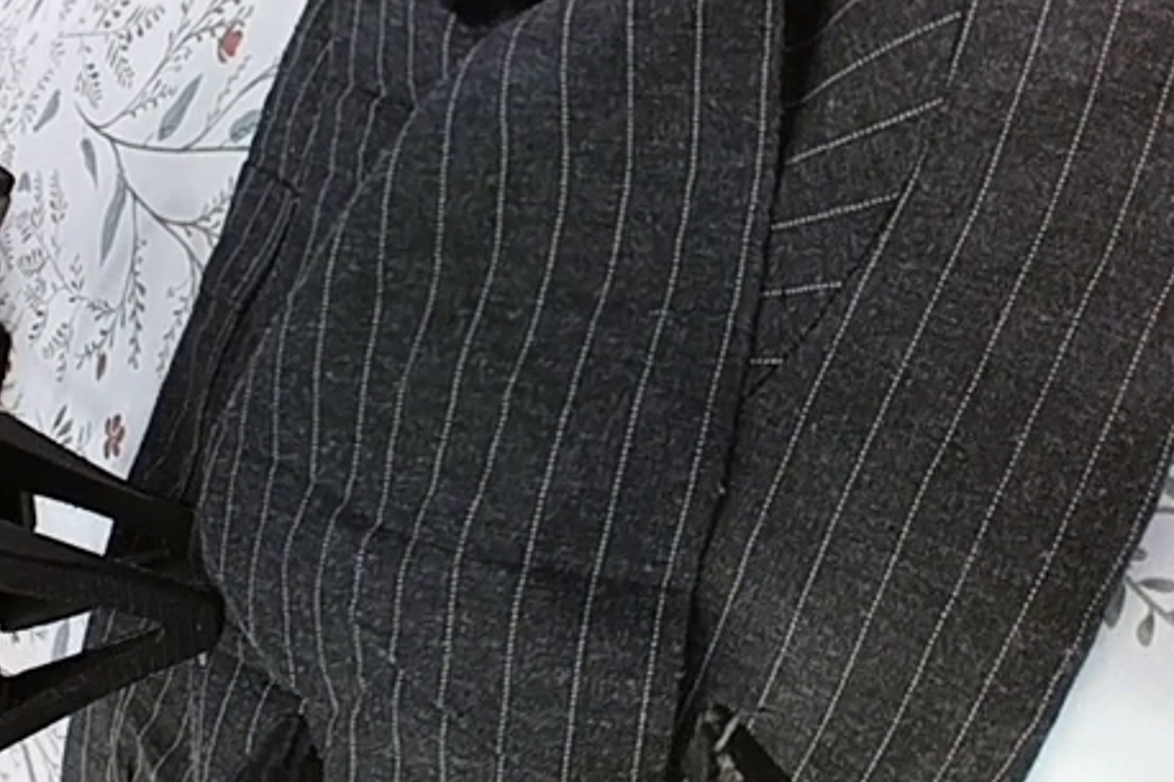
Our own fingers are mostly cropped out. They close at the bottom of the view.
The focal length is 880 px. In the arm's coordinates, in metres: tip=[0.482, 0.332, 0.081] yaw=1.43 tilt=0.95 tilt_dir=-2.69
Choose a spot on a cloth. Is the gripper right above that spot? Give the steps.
Cloth: pixel (788, 191)
Spot straight below the gripper: (669, 696)
Offset right in the image: about 0.026 m
Offset up in the image: about 0.079 m
Image right, in the arm's axes = (cos(yaw), sin(yaw)) = (cos(1.43), sin(1.43)) = (0.140, 0.990)
Image up, in the arm's axes = (-sin(yaw), cos(yaw)) = (-0.990, 0.140)
Move = offset right * image right + offset up * image up = 0.026 * (0.140, 0.990) + 0.079 * (-0.990, 0.140) = (-0.075, 0.037) m
Goal = tip + move = (0.482, 0.332) + (-0.075, 0.037) = (0.407, 0.369) m
Length of the move = sqrt((-0.075)^2 + 0.037^2) = 0.084 m
Lined up (within 0.02 m)? 0.084 >= 0.02, so no
